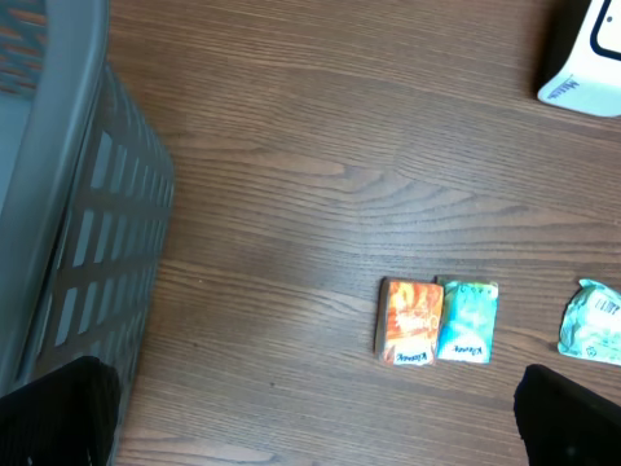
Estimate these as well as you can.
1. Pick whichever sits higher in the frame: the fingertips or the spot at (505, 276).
the spot at (505, 276)
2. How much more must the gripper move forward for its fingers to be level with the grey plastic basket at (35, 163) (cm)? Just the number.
4.1
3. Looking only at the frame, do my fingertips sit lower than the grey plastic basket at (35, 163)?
yes
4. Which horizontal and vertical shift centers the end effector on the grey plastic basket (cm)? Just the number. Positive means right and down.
(-7.6, -3.9)
